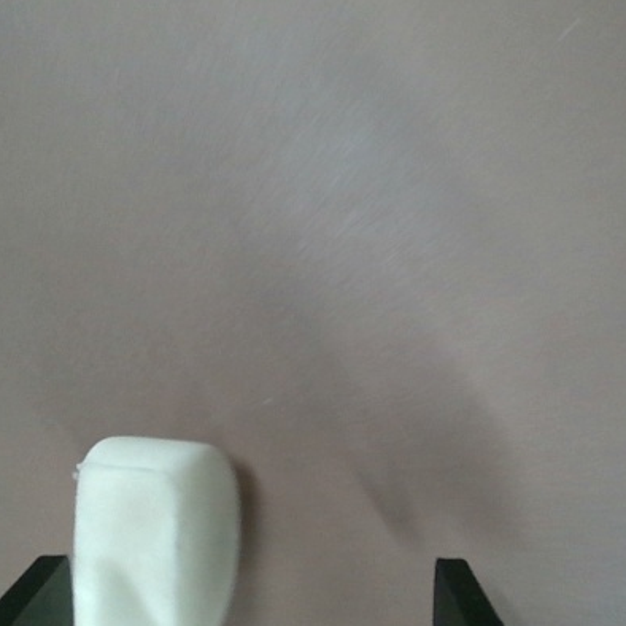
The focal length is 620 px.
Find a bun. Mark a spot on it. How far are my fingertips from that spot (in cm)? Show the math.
Where the fingertips would meet: at (252, 593), depth: about 16.4 cm
Bun: at (159, 552), depth: about 15.6 cm
Ahead = object depth - fingertip depth = 15.6 - 16.4 = -0.8 cm
Right of the fingertips: about -2.3 cm
Down from the fingertips: about -1.4 cm
Total distance = sqrt(ahead^2 + right^2 + down^2) = sqrt((-0.8)^2 + (-2.3)^2 + (-1.4)^2) = 2.8 cm
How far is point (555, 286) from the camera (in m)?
0.17
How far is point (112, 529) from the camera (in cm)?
15.8
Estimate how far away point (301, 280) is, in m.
0.19
